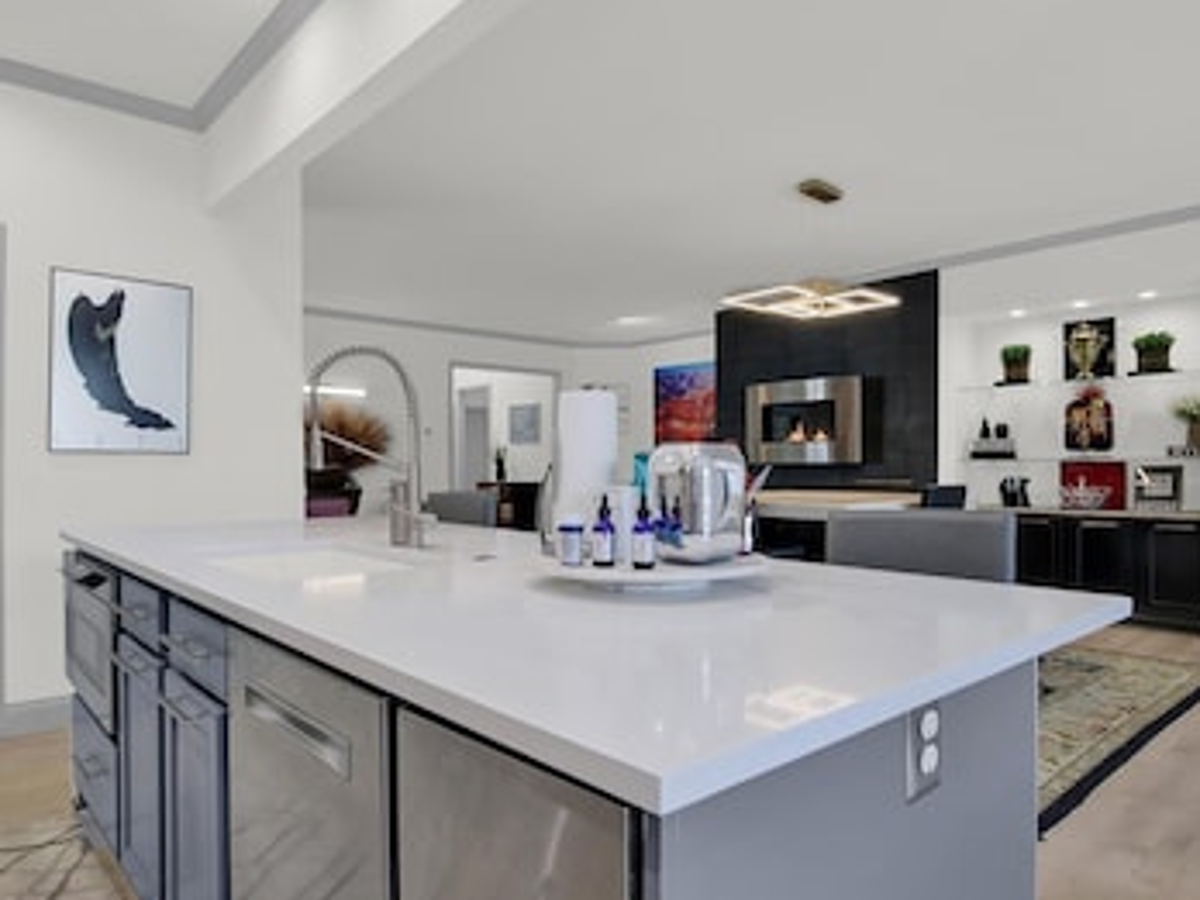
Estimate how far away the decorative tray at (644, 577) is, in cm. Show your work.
Endpoints: (543, 580), (770, 571)
Real span ~ 38.2 cm
Apparent span = sqrt((770 - 543)**2 + (580 - 571)**2) = 227 px
Focal length ~ 870 px
Depth = focal length * real span / apparent span = 870 * 38.2 / 227 = 146.4 cm
